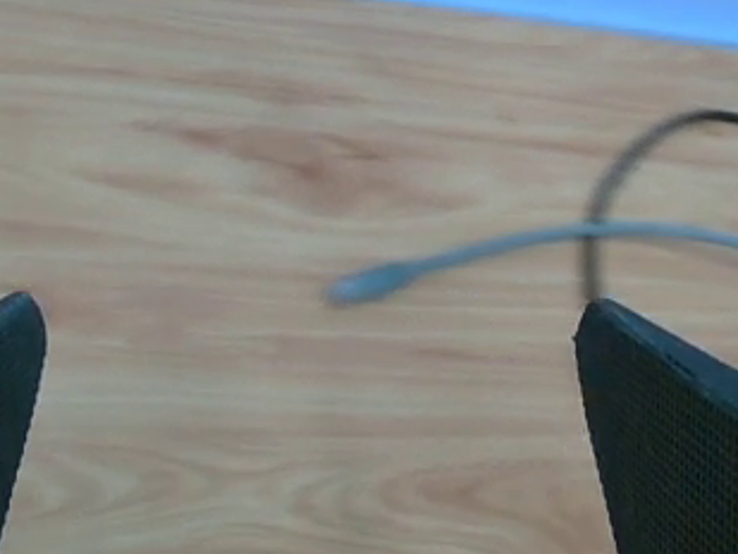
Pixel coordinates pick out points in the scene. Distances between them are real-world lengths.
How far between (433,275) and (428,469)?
10.4 centimetres

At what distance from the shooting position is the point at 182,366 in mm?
392

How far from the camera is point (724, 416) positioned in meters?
0.103

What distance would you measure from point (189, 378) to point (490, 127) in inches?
9.86

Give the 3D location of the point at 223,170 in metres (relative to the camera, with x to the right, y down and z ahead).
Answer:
(-0.073, -0.054, 0.463)

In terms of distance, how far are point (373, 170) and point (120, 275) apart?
0.153m

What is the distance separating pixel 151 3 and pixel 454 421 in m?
0.291

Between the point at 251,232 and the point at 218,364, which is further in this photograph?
the point at 251,232

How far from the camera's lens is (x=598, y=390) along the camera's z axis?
14.6 centimetres

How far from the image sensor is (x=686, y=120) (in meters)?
0.613

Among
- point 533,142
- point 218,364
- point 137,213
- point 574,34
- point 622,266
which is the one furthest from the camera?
point 574,34

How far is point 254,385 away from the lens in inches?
15.67

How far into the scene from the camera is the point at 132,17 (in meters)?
0.507

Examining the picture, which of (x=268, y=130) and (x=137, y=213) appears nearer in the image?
(x=137, y=213)

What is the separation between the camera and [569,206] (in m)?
0.527

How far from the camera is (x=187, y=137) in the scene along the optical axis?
469 millimetres

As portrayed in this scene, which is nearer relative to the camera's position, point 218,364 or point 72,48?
point 218,364

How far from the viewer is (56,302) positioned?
0.390 metres

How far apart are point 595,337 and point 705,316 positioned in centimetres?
39.1

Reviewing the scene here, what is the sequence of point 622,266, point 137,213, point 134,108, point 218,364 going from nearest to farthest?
point 218,364, point 137,213, point 134,108, point 622,266

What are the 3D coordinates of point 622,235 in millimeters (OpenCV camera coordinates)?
(140, -24, 527)

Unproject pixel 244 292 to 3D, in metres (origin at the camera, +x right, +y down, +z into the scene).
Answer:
(-0.057, 0.007, 0.424)

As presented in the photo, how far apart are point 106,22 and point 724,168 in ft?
1.272
